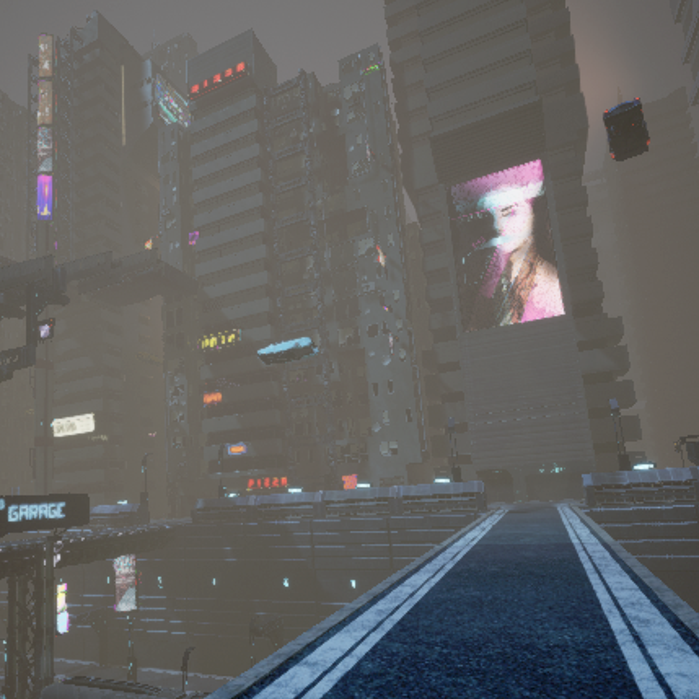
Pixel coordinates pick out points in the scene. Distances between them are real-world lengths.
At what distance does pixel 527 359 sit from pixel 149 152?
62.3 m

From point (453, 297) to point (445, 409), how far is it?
416 inches

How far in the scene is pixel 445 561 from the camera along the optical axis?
43.8ft

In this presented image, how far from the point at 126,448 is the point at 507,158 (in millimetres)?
54381

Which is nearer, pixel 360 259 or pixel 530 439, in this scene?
pixel 530 439

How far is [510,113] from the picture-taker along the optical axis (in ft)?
163

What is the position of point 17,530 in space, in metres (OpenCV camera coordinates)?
(-18.66, 10.13, 26.23)

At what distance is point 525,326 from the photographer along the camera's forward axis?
47907 millimetres

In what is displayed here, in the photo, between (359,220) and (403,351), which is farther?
(359,220)

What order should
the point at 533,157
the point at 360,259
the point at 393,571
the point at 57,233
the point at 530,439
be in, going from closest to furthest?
the point at 393,571 < the point at 530,439 < the point at 533,157 < the point at 360,259 < the point at 57,233

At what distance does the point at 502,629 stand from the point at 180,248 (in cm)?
6252

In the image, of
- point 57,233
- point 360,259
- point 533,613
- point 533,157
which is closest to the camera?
point 533,613

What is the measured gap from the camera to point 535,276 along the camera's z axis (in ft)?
222

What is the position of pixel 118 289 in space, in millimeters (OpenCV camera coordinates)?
(-26321, -6721, 57518)

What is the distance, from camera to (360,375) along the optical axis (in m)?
58.2

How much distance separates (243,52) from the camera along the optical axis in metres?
63.7

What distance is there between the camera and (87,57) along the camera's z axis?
252ft

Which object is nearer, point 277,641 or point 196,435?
point 277,641

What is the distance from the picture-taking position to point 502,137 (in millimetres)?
50766

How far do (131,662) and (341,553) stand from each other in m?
18.5

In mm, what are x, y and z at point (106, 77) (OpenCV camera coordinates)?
(-35387, -38932, 76780)

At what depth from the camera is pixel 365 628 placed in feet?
23.7

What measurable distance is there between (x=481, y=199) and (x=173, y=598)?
5702 centimetres
